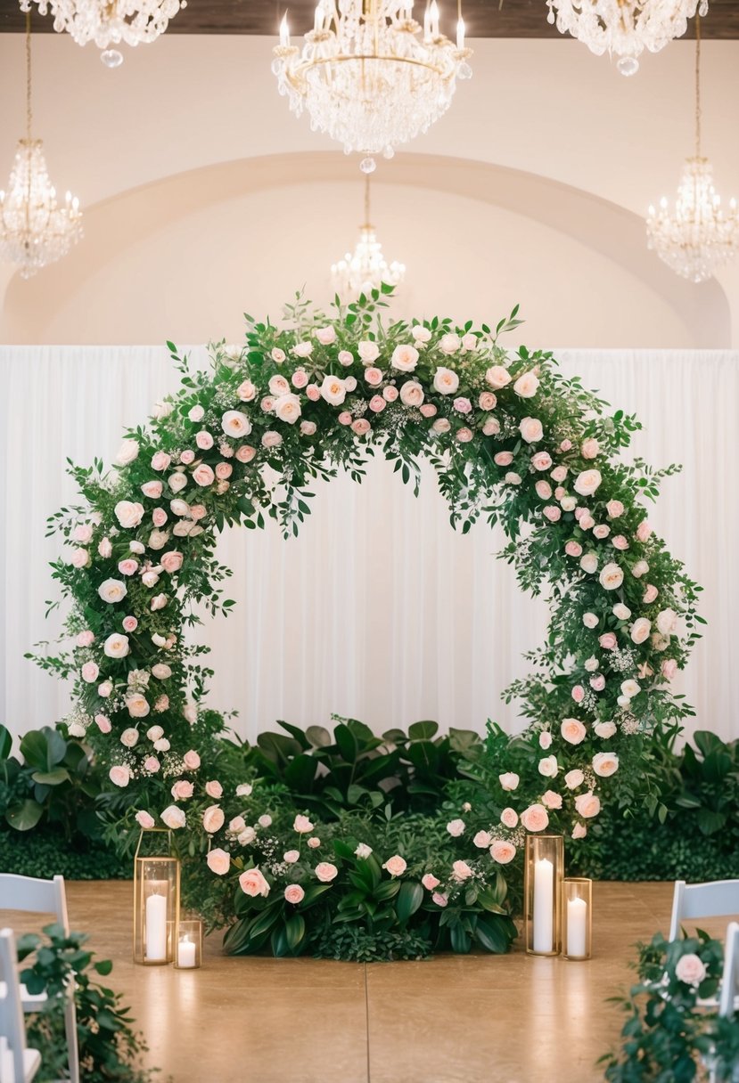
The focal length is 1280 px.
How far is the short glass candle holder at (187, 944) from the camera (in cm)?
551.2
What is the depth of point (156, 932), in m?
5.551
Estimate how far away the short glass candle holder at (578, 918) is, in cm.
570.3
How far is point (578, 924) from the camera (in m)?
5.691
